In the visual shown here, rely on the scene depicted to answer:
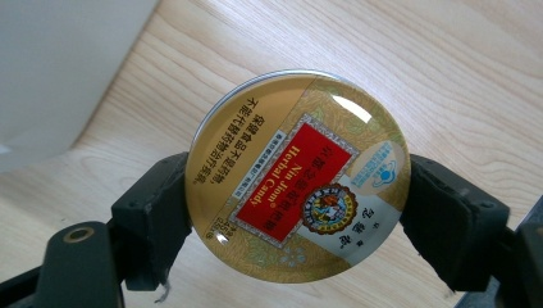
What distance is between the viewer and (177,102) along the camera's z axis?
189 millimetres

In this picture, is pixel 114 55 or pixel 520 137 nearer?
pixel 114 55

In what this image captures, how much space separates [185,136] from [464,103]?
0.653 ft

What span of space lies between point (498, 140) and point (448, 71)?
0.215ft

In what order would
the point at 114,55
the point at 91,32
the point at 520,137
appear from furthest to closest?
1. the point at 520,137
2. the point at 114,55
3. the point at 91,32

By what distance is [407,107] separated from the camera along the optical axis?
0.644ft

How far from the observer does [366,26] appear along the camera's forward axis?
18.6 centimetres

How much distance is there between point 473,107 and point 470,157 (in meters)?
0.037

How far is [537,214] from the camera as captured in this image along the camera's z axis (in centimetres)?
21.5

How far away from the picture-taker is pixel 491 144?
0.668 ft

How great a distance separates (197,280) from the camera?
0.210m

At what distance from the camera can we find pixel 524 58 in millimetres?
194

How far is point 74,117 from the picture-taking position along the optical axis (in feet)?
0.574

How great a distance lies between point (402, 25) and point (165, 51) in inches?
6.29

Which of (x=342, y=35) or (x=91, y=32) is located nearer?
(x=91, y=32)

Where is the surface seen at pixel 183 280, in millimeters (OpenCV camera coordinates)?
(-66, 96, 210)

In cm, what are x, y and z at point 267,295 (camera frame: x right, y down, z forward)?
(-0.3, 11.0, 21.5)
